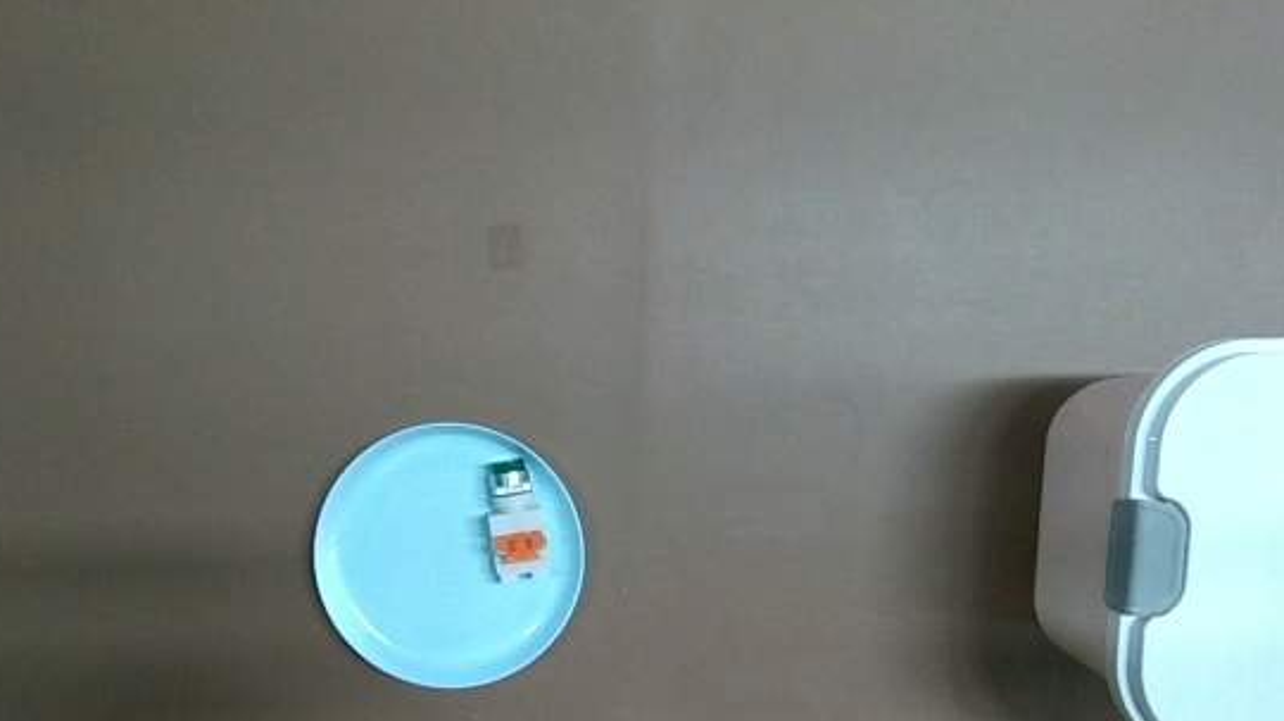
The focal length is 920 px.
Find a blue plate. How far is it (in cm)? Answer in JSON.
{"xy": [405, 581], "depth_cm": 64.3}
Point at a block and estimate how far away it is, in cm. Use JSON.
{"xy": [517, 527], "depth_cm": 61.5}
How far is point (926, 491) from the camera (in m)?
0.65
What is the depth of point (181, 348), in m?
0.63
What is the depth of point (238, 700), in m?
0.65
